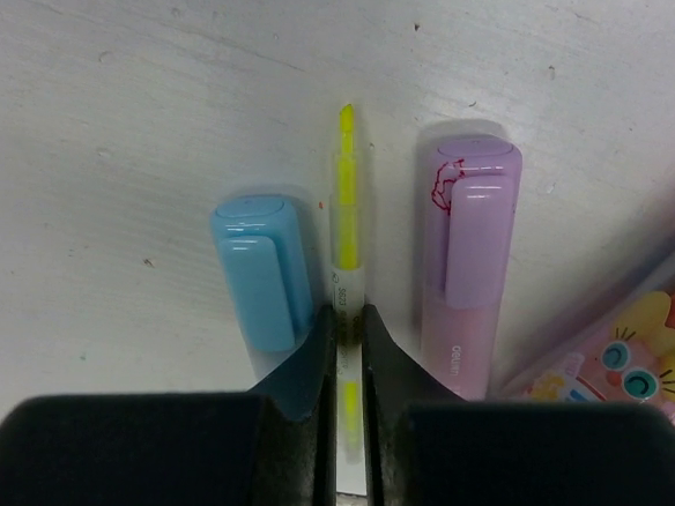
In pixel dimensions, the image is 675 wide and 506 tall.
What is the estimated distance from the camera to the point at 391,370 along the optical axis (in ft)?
0.292

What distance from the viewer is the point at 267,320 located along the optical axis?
0.432 ft

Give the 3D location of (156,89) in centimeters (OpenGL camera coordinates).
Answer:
(-4.4, 4.0, -11.1)

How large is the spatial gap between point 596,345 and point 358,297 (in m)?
0.070

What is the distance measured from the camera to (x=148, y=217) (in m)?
0.131

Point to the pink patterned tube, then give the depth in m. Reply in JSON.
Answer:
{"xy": [636, 372], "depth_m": 0.115}

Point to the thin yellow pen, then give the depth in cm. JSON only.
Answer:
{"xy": [345, 187], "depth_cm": 11.9}

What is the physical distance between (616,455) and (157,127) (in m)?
0.117

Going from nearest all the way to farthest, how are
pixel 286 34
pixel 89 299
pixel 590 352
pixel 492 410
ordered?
pixel 492 410, pixel 286 34, pixel 590 352, pixel 89 299

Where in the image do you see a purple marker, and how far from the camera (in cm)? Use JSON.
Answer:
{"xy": [470, 257], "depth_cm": 11.8}

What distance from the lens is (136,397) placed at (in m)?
0.035

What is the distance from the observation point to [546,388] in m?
0.135

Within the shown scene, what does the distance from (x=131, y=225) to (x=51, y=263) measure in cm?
3.1

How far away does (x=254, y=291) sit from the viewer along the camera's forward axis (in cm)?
12.6

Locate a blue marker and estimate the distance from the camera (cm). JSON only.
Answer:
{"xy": [260, 268], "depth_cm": 12.3}

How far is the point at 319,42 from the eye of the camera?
104 millimetres

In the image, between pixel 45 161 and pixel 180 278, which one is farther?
pixel 180 278

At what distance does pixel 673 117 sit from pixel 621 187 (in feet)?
0.069

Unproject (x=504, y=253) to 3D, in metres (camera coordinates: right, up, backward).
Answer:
(0.045, 0.000, -0.120)

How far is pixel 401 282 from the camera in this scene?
5.61 inches

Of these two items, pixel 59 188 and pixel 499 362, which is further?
pixel 499 362
